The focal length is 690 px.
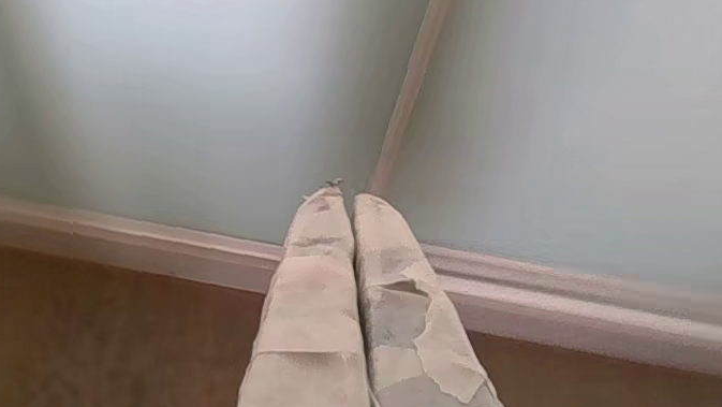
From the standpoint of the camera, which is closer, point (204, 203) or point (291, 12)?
point (291, 12)

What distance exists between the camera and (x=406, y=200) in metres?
0.714

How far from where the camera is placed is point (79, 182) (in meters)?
0.741

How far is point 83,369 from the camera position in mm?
746

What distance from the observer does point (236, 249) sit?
0.801 m

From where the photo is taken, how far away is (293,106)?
2.049 ft

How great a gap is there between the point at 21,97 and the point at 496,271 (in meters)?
0.534

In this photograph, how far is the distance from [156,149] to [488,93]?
326 millimetres

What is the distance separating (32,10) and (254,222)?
1.052ft

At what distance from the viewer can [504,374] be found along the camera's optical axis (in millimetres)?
889

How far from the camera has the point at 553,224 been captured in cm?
72.4

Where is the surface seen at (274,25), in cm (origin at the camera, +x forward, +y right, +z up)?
(55.4, -7.1, 14.1)

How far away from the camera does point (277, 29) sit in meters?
0.558

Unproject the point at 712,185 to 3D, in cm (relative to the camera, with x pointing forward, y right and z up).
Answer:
(66.1, 31.3, 1.5)

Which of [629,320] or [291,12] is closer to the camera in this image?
[291,12]

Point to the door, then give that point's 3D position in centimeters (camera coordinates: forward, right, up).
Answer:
[76, 24], at (56.4, -23.8, 15.0)

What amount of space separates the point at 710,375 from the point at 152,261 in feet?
2.401
